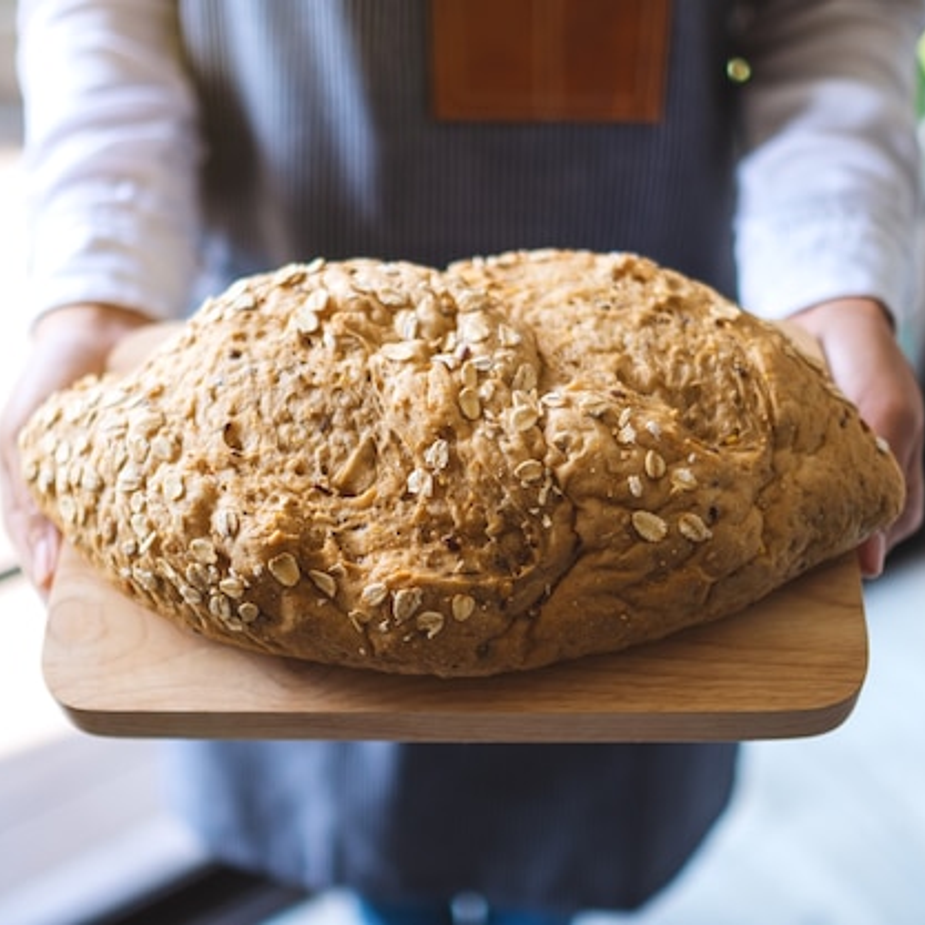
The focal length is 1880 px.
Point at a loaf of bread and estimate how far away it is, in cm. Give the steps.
Pixel: (462, 464)
Endpoints: (29, 478), (888, 451)
Size in the image = √((888 - 29)² + (478 - 451)²) = 859 px
Actual size ≈ 29.6 cm
Depth = focal length · actual size / size in the image = 1880 · 29.6 / 859 = 64.8 cm
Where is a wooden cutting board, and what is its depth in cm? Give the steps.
Pixel: (542, 704)
Endpoints: (43, 664), (861, 677)
Size in the image = √((861 - 43)² + (677 - 664)²) = 818 px
Actual size ≈ 28.4 cm
Depth = focal length · actual size / size in the image = 1880 · 28.4 / 818 = 65.3 cm
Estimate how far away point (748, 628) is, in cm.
66.4
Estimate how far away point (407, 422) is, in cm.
64.2
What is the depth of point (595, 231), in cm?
80.7
